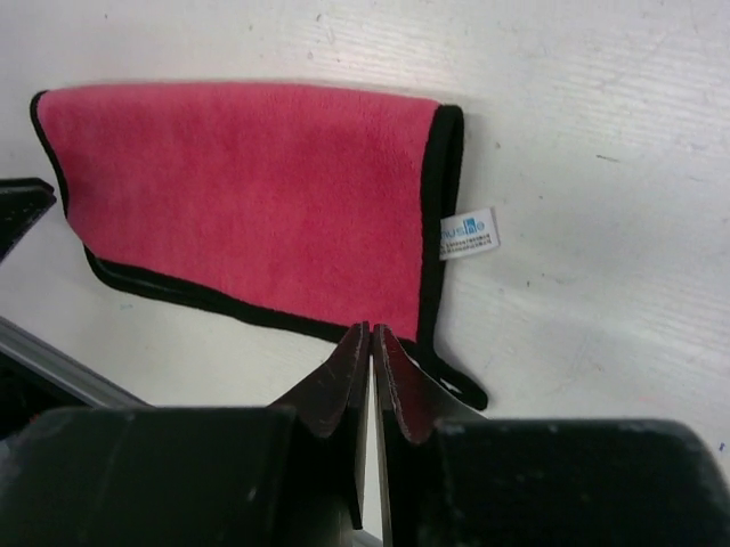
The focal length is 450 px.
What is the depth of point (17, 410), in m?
0.425
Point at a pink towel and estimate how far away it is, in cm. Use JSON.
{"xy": [280, 205], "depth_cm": 26.2}
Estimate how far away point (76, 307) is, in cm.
38.9
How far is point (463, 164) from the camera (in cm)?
22.0
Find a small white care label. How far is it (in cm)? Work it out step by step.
Position in the image: (468, 234)
Edge pixels: (442, 240), (495, 227)
Span in the image = √((495 - 442)² + (240 - 227)²) = 55 px
Actual span ≈ 2.7 cm
Depth = focal length × actual span / span in the image = 450 × 2.7 / 55 = 22.1 cm
